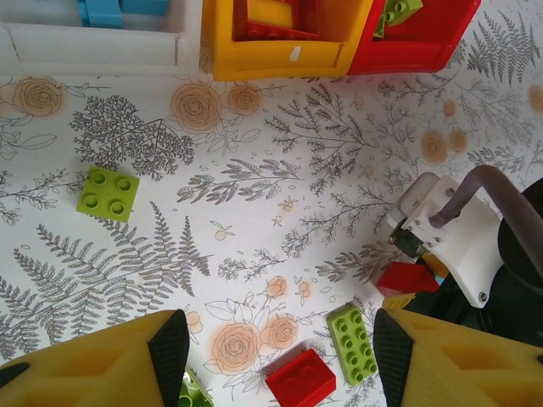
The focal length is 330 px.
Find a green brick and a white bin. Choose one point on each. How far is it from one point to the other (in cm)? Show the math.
Green brick: pixel (345, 324), depth ≈ 29.1 cm
White bin: pixel (44, 40), depth ≈ 18.9 cm
Offset in the image plane ≈ 28.0 cm
Depth offset = 29.1 − 18.9 = 10.2 cm
Distance = √(offset in the image plane² + depth offset²) = √(28.0² + 10.2²) = 29.8 cm
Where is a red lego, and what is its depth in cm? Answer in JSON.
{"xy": [304, 381], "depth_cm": 25.8}
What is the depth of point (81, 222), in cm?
22.7
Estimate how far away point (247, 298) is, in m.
0.270
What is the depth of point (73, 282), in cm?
22.2
